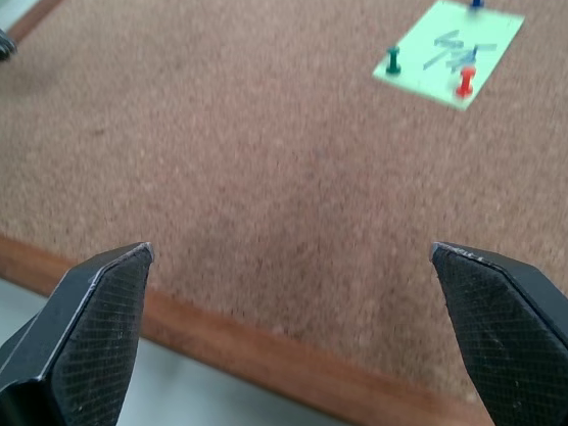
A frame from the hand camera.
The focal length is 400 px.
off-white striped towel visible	nope
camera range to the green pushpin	0.218 metres
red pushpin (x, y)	466,82
